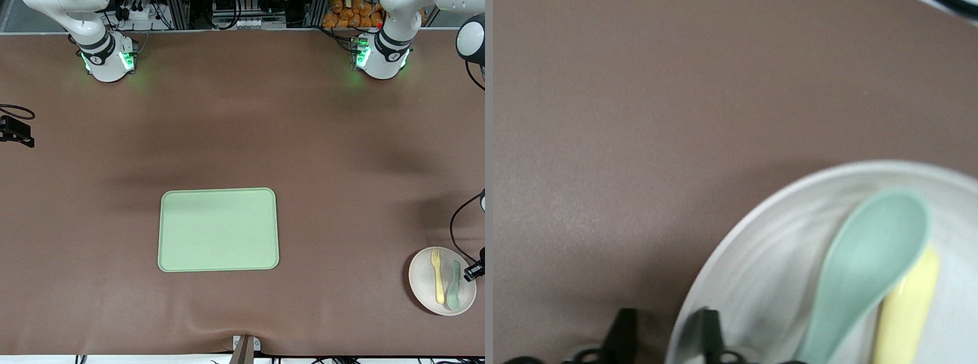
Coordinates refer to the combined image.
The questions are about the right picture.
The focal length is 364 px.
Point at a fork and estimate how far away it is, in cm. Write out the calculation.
Position in the image: (901, 344)
Endpoints: (877, 325), (920, 338)
Size in pixels = √((920 - 877)² + (338 - 325)²) = 45 px
Physical size ≈ 1.9 cm
Distance from the camera = focal length · physical size / size in pixels = 364 · 1.9 / 45 = 15.4 cm
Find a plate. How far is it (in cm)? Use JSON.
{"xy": [761, 260], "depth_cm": 16.3}
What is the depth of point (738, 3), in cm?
19.5
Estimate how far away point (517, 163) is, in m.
0.167
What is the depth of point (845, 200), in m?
0.166
